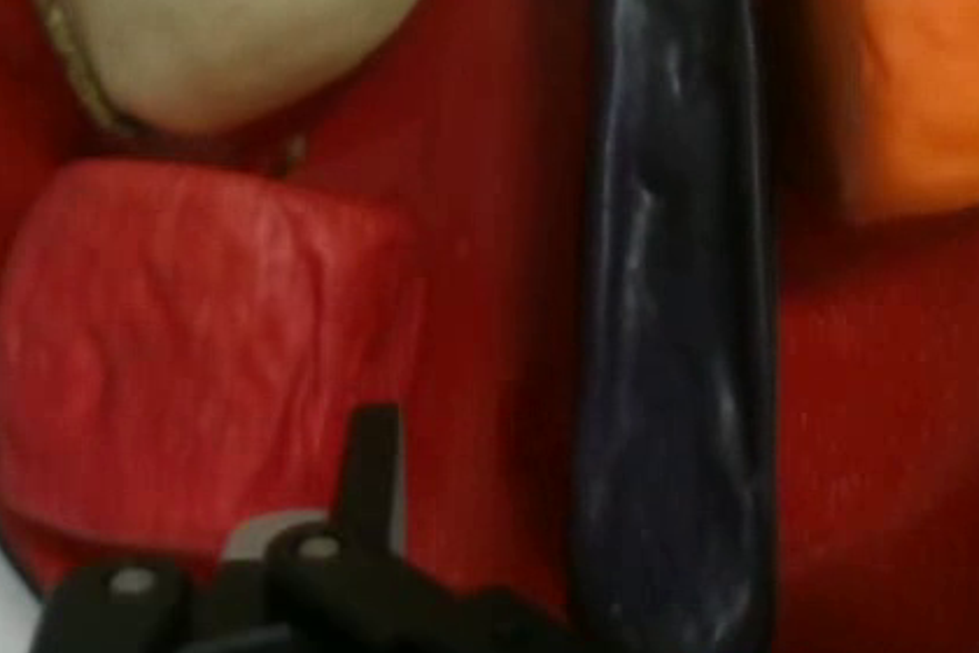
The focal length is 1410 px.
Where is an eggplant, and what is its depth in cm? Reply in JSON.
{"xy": [672, 530], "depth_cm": 22.5}
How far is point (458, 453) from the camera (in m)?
0.271
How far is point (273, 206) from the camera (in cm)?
21.9
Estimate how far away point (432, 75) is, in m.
0.281
